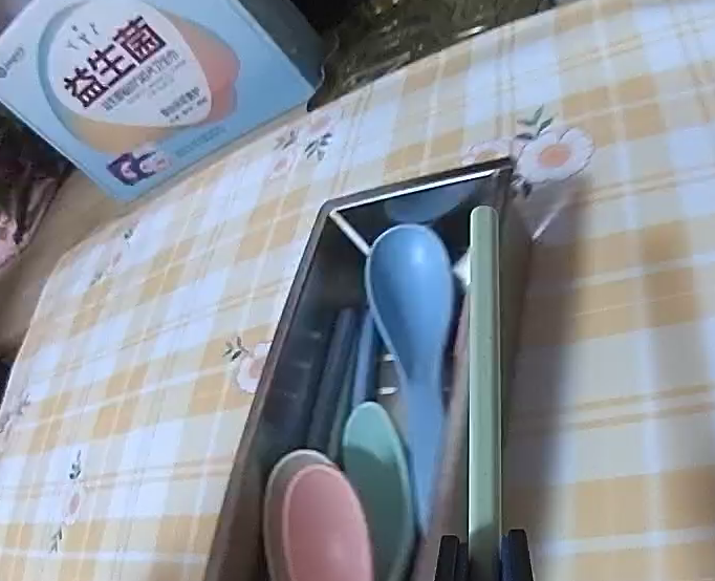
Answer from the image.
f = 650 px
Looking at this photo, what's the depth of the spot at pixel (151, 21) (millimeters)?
489 mm.
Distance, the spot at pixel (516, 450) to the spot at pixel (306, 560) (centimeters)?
8.2 cm.
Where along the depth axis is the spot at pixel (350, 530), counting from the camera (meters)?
0.195 m.
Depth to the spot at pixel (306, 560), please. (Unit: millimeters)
203 mm.
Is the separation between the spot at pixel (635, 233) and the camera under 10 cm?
No.
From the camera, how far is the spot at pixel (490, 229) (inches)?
6.9 in.
